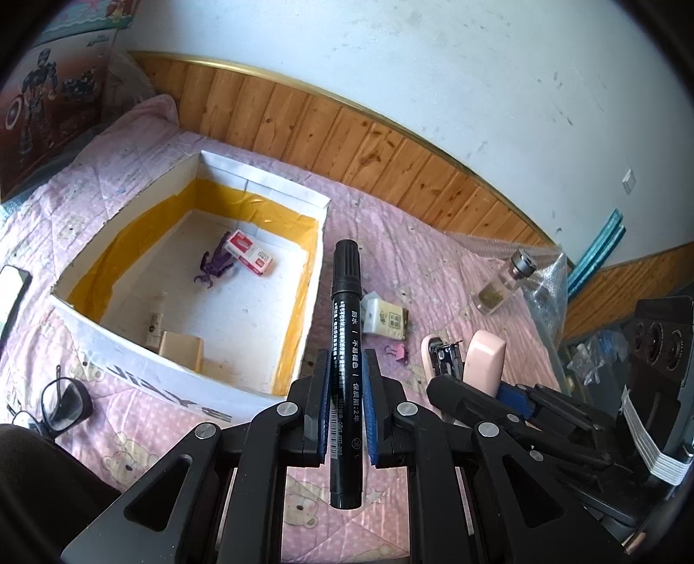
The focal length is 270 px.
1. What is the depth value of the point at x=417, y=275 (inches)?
It's 23.0 in away.
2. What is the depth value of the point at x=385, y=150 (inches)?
It's 25.4 in away.
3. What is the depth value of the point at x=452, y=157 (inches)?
It's 25.5 in away.
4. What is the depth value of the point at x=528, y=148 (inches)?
It's 22.9 in away.
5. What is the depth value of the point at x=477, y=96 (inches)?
It's 19.9 in away.
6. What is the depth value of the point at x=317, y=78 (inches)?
It's 20.2 in away.
